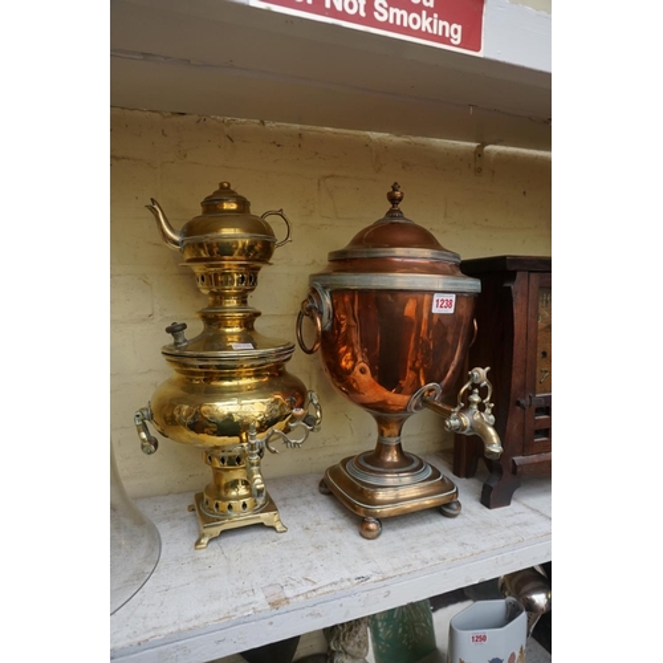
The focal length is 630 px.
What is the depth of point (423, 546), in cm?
77.5
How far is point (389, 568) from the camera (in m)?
0.731
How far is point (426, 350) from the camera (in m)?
0.787
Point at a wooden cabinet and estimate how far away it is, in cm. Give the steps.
Position in the image: (512, 370)
Opposite edges: (504, 505), (515, 256)
Size in pixels = sqrt((515 - 504)**2 + (505 - 256)**2) = 249 px
Real size ~ 35.0 cm
Distance = focal length * real size / size in pixels = 630 * 35.0 / 249 = 88.6 cm
